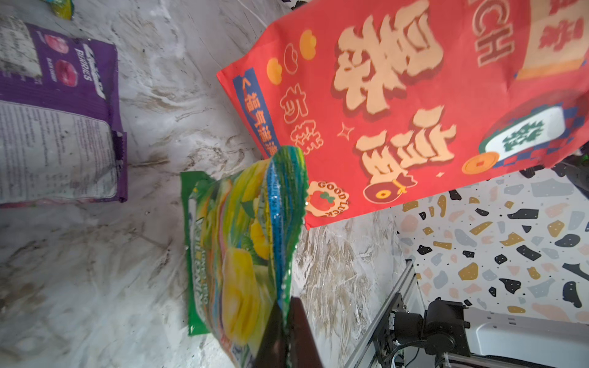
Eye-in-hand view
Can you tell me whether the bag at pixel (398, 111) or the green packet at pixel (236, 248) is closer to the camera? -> green packet
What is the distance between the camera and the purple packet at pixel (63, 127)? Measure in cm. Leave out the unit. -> 13.7
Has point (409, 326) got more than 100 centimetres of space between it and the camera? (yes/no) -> no
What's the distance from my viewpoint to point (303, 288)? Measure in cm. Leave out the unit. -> 31.6
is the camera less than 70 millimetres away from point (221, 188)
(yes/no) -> no
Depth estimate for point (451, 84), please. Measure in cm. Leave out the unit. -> 16.5
